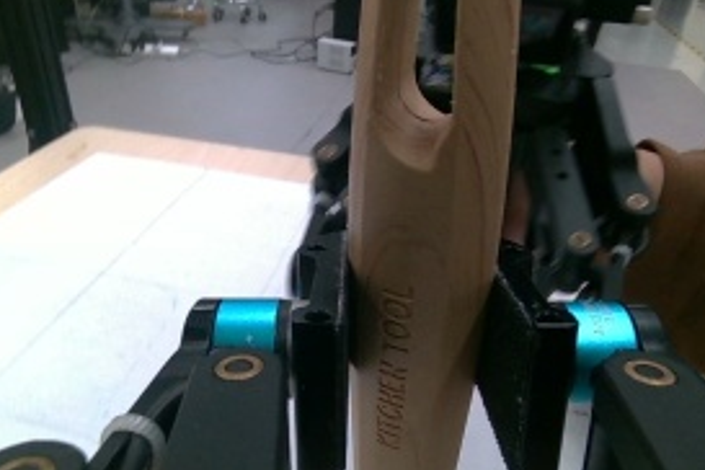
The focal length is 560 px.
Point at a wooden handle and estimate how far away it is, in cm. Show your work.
Position in the image: (429, 156)
Edge pixels: (348, 229), (498, 240)
Size in pixels = √((498 - 348)² + (240 - 229)²) = 150 px
Real size ≈ 2.3 cm
Depth = focal length · real size / size in pixels = 560 · 2.3 / 150 = 8.6 cm
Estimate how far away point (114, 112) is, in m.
2.385
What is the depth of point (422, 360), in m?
0.088
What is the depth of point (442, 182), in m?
0.078
